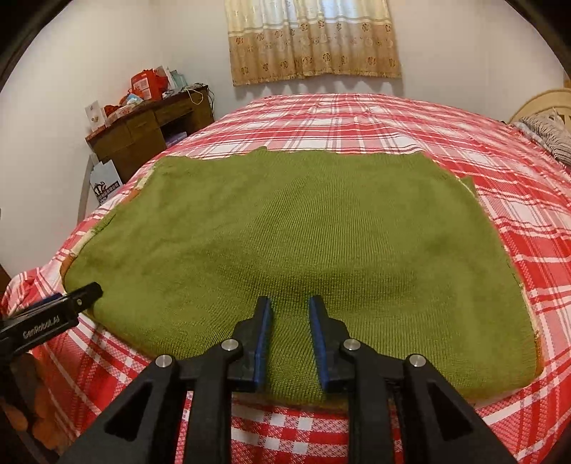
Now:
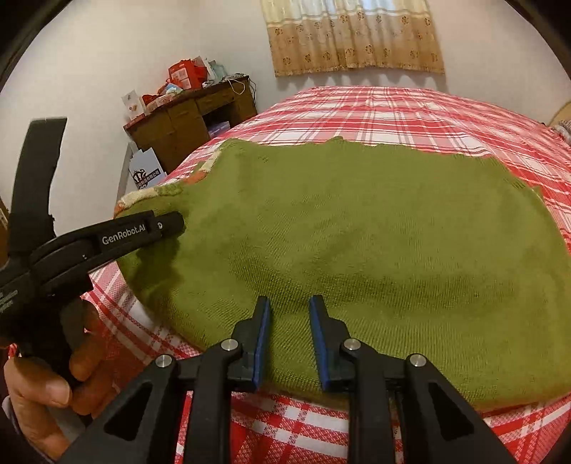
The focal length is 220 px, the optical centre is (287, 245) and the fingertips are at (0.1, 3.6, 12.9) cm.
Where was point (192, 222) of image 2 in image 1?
[130, 236]
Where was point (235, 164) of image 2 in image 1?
[161, 181]
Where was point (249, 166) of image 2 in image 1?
[174, 181]
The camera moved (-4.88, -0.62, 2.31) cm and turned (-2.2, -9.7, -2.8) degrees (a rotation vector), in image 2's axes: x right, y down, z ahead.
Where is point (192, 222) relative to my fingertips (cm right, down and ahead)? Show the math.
In image 1: (130, 236)
Lens distortion: too large to triangulate
Estimated depth ≈ 17.9 cm
Right of the camera ≈ -8.3 cm
Down from the camera ≈ -2.0 cm
Offset = (right, down, depth) - fingertips = (-8.3, -2.0, 17.9) - (0.1, 3.6, 12.9) = (-8.4, -5.6, 5.0) cm
If I closed now, would that point be between the fingertips? no
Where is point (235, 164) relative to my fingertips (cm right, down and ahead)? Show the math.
In image 1: (161, 181)
Lens distortion: too large to triangulate
Estimated depth ≈ 23.7 cm
Right of the camera ≈ -6.1 cm
Down from the camera ≈ -9.4 cm
Offset = (right, down, depth) - fingertips = (-6.1, -9.4, 23.7) - (0.1, 3.6, 12.9) = (-6.2, -13.0, 10.8) cm
If I closed now, would that point be between the fingertips? no
